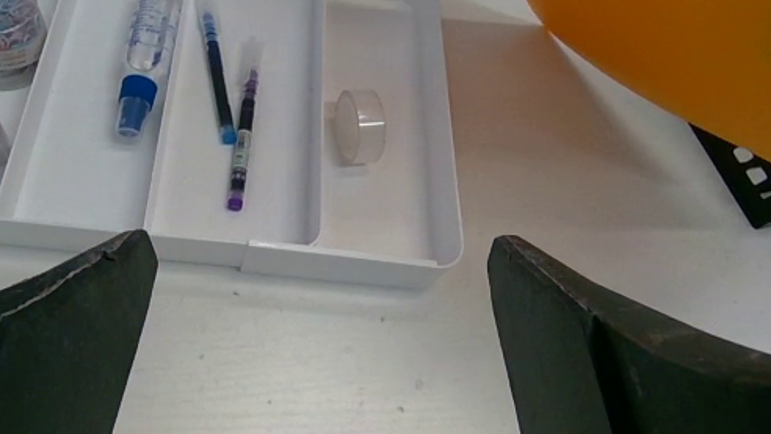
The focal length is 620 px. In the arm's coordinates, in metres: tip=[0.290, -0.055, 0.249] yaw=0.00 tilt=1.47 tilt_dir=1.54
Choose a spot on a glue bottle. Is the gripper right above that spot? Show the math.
Glue bottle: at (146, 55)
Where the gripper would land: (218, 431)
Gap right in the picture ≈ -0.079 m
Gap up in the picture ≈ 0.224 m
Picture right, in the arm's axes = (cos(yaw), sin(yaw)) = (cos(0.00), sin(0.00)) = (1.000, 0.000)
Picture up, in the arm's axes = (-sin(yaw), cos(yaw)) = (0.000, 1.000)
Move = gap right * picture right + gap up * picture up = -0.079 * (1.000, 0.000) + 0.224 * (0.000, 1.000) = (-0.079, 0.224) m
Goal = tip + move = (0.290, -0.055) + (-0.079, 0.224) = (0.211, 0.169) m
Distance to move = sqrt((-0.079)^2 + 0.224^2) = 0.238 m
Lined up (within 0.02 m)? 0.238 >= 0.02, so no
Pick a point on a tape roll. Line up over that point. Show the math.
Tape roll: at (356, 126)
Where the gripper would land: (218, 431)
Gap right in the picture ≈ 0.065 m
Gap up in the picture ≈ 0.188 m
Picture right, in the arm's axes = (cos(yaw), sin(yaw)) = (cos(0.00), sin(0.00)) = (1.000, 0.000)
Picture up, in the arm's axes = (-sin(yaw), cos(yaw)) = (0.000, 1.000)
Move = gap right * picture right + gap up * picture up = 0.065 * (1.000, 0.000) + 0.188 * (0.000, 1.000) = (0.065, 0.188) m
Goal = tip + move = (0.290, -0.055) + (0.065, 0.188) = (0.355, 0.133) m
Distance to move = sqrt(0.065^2 + 0.188^2) = 0.199 m
Already lined up (within 0.02 m)? 0.199 >= 0.02, so no
